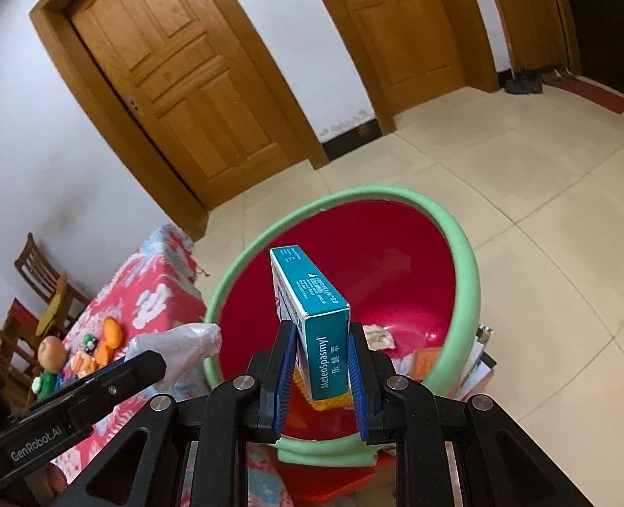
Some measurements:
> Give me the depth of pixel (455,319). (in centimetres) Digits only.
14.0
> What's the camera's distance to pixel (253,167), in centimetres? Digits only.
169.5
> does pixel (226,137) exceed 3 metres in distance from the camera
No.
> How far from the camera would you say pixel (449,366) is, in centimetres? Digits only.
13.1
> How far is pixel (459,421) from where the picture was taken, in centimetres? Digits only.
6.3
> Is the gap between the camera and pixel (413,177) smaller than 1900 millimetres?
Yes.
